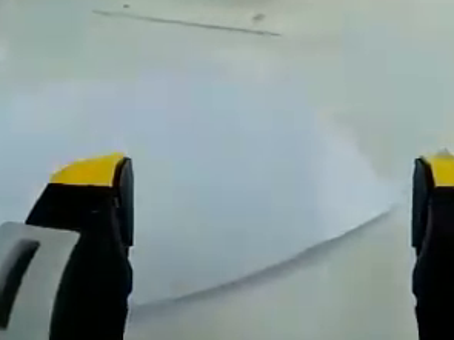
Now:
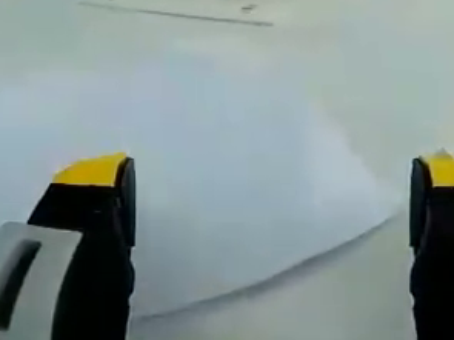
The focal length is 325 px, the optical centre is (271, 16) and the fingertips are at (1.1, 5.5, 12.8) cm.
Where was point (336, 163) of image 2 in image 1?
[343, 163]
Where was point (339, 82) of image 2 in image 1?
[345, 89]
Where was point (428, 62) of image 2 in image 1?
[430, 70]
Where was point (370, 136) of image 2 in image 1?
[374, 138]
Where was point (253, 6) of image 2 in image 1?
[262, 16]
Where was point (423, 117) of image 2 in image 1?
[427, 124]
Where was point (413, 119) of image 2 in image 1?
[416, 125]
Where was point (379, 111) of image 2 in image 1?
[383, 116]
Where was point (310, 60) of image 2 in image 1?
[318, 68]
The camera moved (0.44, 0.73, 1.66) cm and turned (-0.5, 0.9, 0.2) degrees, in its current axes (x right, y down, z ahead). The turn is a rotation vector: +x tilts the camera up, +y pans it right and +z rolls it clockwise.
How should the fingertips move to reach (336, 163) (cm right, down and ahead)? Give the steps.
In image 1: (343, 163)
Lens distortion: too large to triangulate
Depth ≈ 14.3 cm
Right of the camera ≈ 3.1 cm
Down from the camera ≈ 7.1 cm
Offset = (right, down, depth) - fingertips = (3.1, 7.1, 14.3) - (1.1, 5.5, 12.8) = (2.0, 1.6, 1.5) cm
If I closed now, would that point be between the fingertips? no
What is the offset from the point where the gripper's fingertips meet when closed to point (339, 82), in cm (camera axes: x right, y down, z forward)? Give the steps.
In image 1: (345, 89)
Lens distortion: small
With the camera's turn undone = (345, 89) rotated by (0.5, -0.9, -0.2) degrees = (340, 86)
Disparity in y = 86 - 82 = 4 px, too small to triangulate
Depth ≈ 21.1 cm
Right of the camera = (x - centre x) × depth / focal length = (339 - 271) × 21.1 / 325 = 4.4 cm
Down from the camera = (y - centre y) × depth / focal length = (82 - 16) × 21.1 / 325 = 4.3 cm
Offset = (right, down, depth) - fingertips = (4.4, 4.3, 21.1) - (1.1, 5.5, 12.8) = (3.3, -1.2, 8.3) cm
If I closed now, would that point be between the fingertips? no
